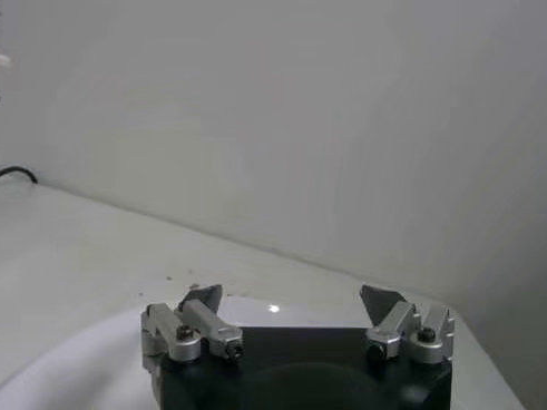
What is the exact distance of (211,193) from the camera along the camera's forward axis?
541 millimetres

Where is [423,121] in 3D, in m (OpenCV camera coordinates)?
(0.192, -0.106, 0.469)

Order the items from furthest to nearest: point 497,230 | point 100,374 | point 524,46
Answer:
point 497,230 > point 524,46 > point 100,374

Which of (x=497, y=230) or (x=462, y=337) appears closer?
(x=462, y=337)

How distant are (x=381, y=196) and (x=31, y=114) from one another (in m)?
0.530

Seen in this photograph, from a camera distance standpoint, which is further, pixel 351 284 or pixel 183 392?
pixel 351 284

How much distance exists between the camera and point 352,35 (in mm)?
458

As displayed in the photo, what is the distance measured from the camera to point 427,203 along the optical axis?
0.495 metres

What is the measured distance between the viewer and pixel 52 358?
21.5 cm

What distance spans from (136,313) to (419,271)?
39.6 centimetres

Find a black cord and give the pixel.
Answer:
(12,169)

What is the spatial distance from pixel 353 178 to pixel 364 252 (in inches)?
4.28

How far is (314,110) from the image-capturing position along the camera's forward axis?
1.601 ft

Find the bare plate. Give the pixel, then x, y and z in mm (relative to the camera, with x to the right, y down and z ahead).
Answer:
[82, 358], at (-118, 94, 226)

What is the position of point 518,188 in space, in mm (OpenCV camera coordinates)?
(317, -21, 472)

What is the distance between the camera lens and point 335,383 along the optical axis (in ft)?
0.419

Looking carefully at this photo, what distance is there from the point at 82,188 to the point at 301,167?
13.41 inches

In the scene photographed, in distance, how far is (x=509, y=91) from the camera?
44.5cm

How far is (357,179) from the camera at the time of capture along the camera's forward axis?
502 millimetres
